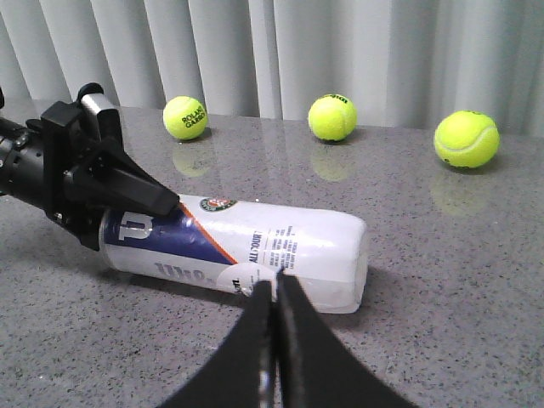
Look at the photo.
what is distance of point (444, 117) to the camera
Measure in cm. about 62.5 centimeters
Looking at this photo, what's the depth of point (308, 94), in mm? about 678 millimeters
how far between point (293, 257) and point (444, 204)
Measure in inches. about 8.8 inches
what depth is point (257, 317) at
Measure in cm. about 9.0 centimeters
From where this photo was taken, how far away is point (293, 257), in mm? about 287 millimeters
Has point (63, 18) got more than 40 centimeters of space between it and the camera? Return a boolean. true
